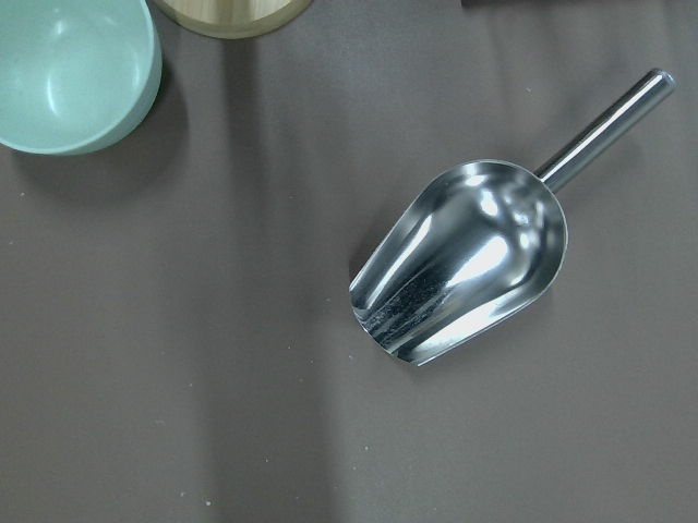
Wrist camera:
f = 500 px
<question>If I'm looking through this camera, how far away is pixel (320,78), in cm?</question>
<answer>Roughly 36.4 cm.</answer>
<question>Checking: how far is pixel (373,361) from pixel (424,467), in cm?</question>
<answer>Roughly 8.0 cm.</answer>
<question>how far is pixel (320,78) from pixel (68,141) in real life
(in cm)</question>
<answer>Roughly 18.1 cm.</answer>
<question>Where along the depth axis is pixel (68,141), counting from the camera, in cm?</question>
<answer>Roughly 34.9 cm.</answer>
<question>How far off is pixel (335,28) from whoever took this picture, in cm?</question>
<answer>Roughly 36.5 cm.</answer>
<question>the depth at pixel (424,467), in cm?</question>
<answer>Roughly 34.5 cm.</answer>
